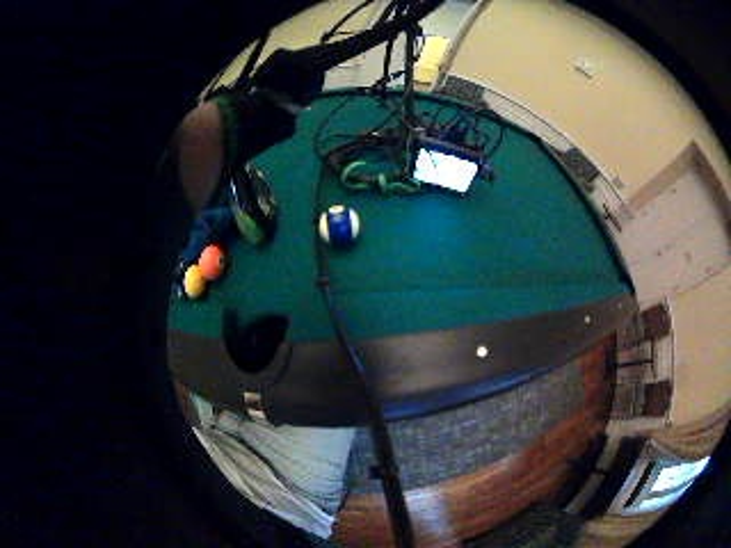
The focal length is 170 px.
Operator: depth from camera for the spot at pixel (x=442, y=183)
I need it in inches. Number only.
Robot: 13.2
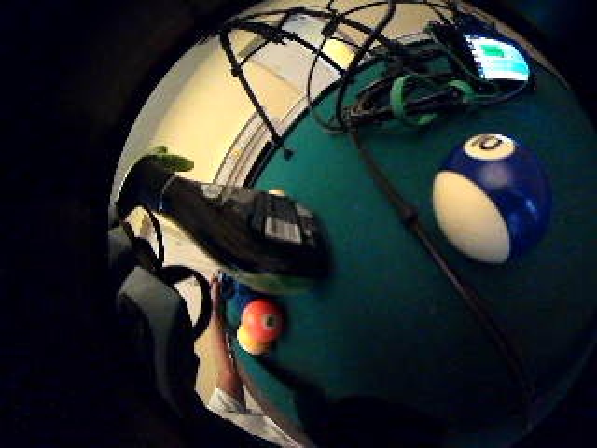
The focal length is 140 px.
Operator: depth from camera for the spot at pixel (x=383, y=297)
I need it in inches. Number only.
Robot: 3.8
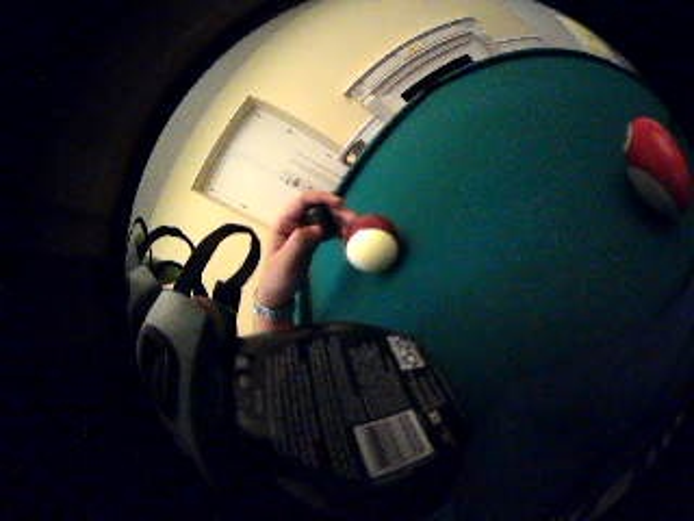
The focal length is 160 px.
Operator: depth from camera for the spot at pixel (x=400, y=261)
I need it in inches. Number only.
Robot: 6.7
